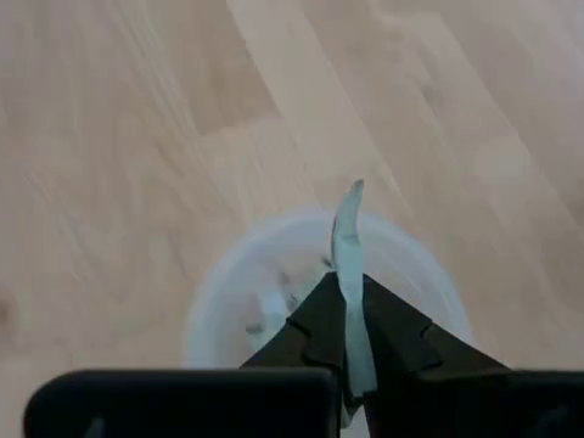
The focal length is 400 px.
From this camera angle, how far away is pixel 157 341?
7.43 inches

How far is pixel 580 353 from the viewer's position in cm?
20.2

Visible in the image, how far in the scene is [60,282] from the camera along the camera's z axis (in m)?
0.195

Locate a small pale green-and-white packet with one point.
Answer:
(348, 237)

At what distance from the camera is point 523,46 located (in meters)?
0.275

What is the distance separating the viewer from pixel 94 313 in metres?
0.191

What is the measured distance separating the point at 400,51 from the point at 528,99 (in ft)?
0.304

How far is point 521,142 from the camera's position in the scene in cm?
24.6

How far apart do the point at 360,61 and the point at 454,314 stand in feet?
0.554

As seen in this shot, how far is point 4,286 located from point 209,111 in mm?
138

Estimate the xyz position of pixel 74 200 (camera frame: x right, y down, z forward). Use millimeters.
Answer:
(-114, -10, 209)

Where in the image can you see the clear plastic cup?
(234, 303)

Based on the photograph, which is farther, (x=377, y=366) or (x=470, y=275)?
(x=470, y=275)

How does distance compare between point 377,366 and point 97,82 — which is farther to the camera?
point 97,82

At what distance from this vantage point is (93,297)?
19.3 cm

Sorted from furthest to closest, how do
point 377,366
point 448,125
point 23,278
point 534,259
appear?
point 448,125
point 534,259
point 23,278
point 377,366

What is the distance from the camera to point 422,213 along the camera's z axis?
0.733 feet

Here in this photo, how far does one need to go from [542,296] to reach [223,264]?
176mm

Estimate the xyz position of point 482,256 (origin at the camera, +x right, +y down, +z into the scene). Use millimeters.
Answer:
(108, 21, 217)
